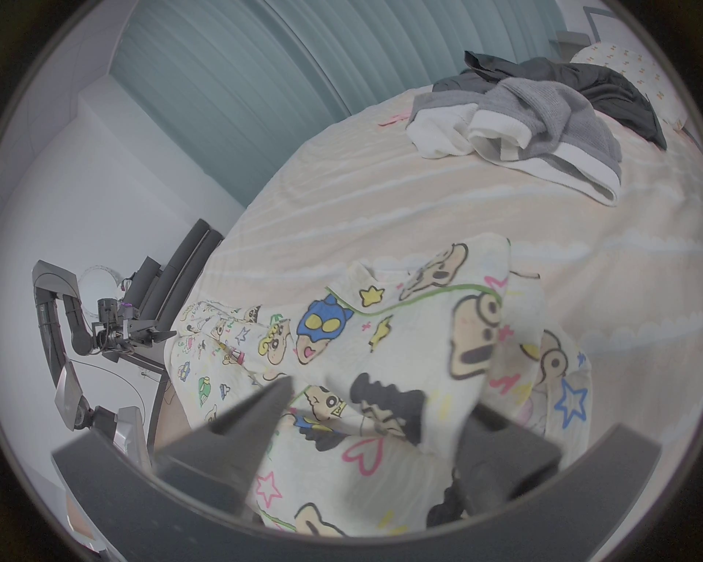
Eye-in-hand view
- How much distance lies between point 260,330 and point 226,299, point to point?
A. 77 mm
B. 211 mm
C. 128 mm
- B
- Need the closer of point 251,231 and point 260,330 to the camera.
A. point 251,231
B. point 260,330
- B
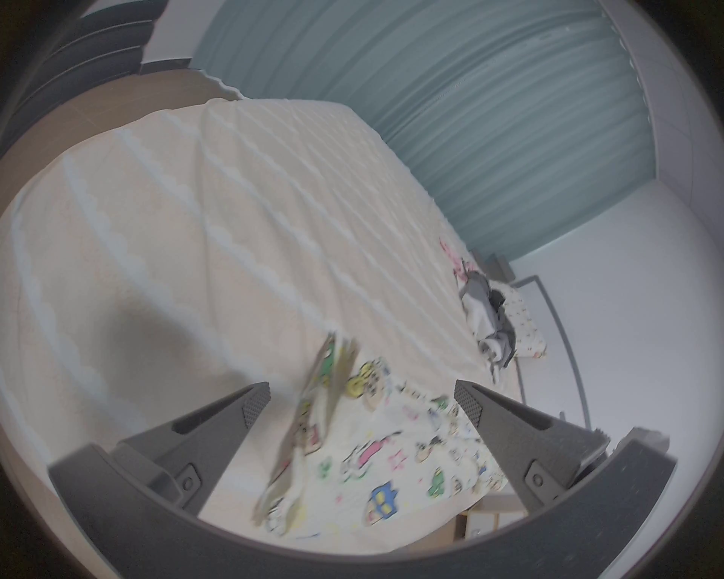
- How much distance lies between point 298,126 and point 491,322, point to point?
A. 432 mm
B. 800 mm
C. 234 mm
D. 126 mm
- B
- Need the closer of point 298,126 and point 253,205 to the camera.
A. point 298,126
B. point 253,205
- B
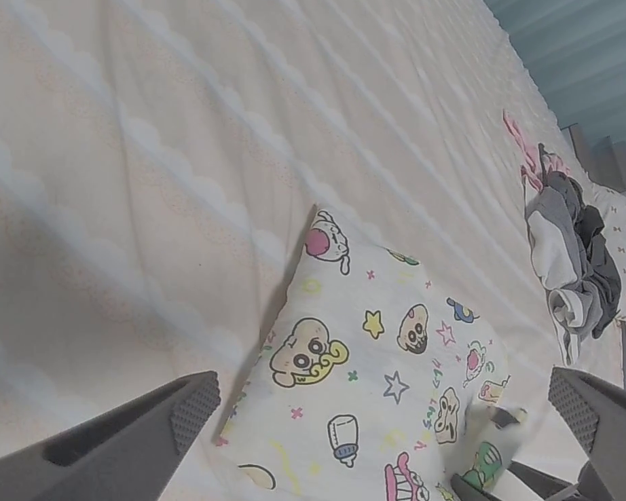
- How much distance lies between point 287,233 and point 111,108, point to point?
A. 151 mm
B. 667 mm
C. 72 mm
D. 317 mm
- A
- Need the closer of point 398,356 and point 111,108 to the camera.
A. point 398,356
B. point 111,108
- B
